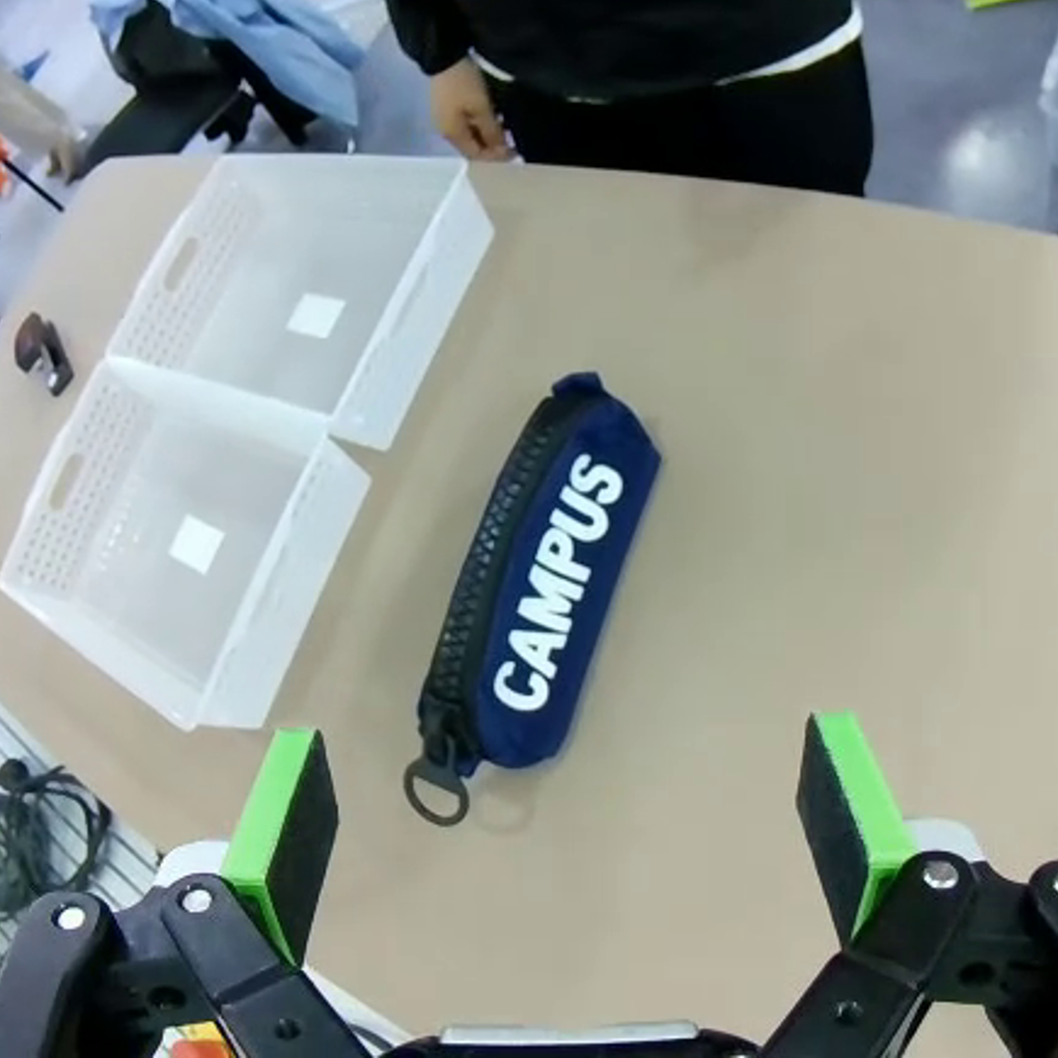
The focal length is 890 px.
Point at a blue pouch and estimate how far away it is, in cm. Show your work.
Position in the image: (577, 480)
Endpoints: (456, 823), (603, 390)
Span in the image = sqrt((603 - 456)**2 + (823 - 390)**2) = 457 px
Physical span ~ 24.9 cm
Distance = focal length * physical span / span in the image = 890 * 24.9 / 457 = 48.5 cm
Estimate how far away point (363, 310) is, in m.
0.675
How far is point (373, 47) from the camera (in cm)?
242.8
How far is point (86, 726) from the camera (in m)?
0.639
